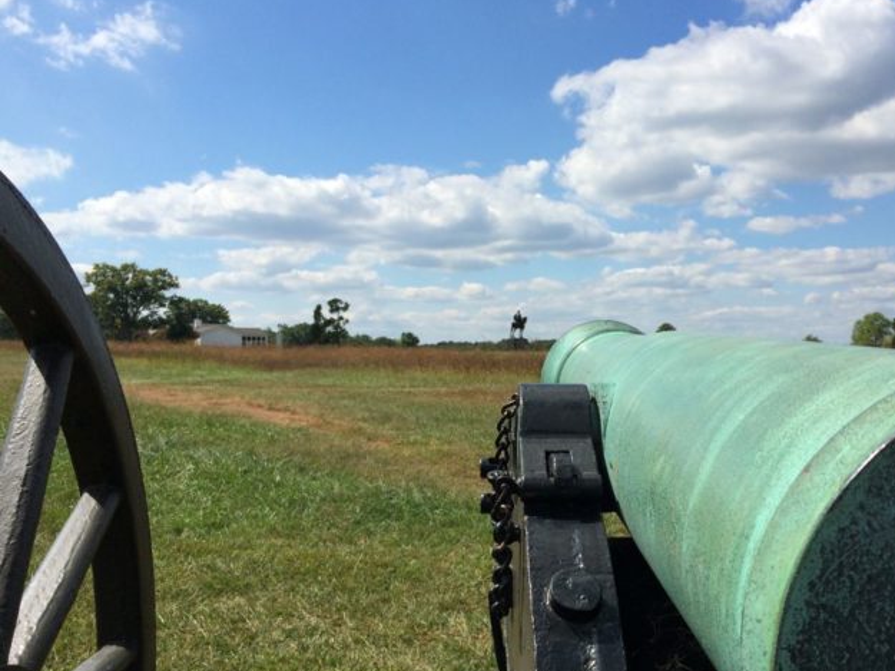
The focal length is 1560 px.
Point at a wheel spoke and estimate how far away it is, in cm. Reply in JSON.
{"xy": [60, 578], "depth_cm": 265.8}
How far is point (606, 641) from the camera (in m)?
2.578
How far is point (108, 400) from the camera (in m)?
2.688
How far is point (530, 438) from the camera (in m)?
2.671
